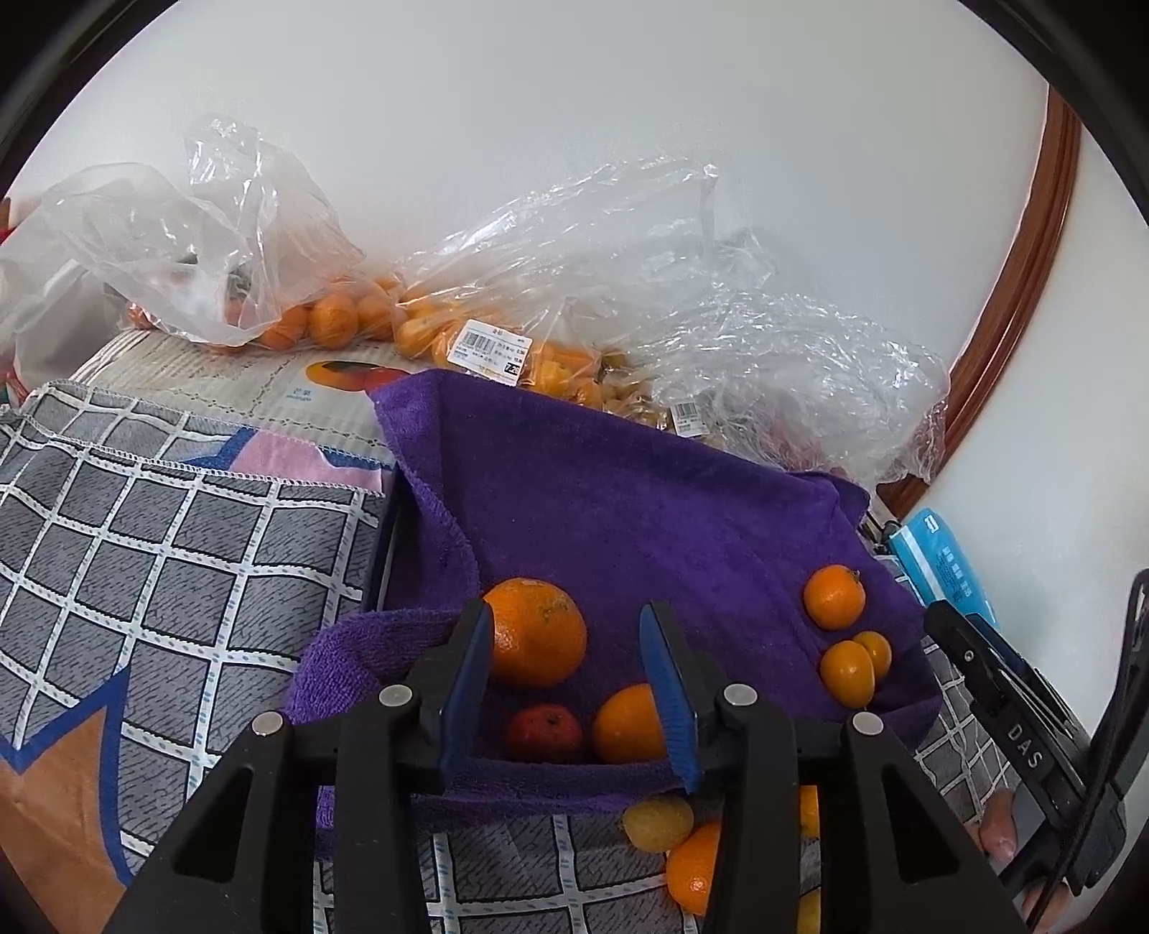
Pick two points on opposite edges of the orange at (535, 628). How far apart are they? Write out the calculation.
Real span ≈ 3.8 cm
Edges: (531, 579), (542, 688)
Span in pixels = √((542 − 531)² + (688 − 579)²) = 110 px
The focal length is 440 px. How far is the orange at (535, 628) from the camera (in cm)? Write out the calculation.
Depth = focal length × real span ÷ span in pixels = 440 × 3.8 ÷ 110 = 15.2 cm
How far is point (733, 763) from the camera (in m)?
0.06
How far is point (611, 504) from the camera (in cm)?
25.6
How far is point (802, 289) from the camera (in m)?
0.38
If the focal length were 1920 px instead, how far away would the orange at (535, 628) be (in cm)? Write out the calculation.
Depth = focal length × real span ÷ span in pixels = 1920 × 3.8 ÷ 110 = 66.3 cm
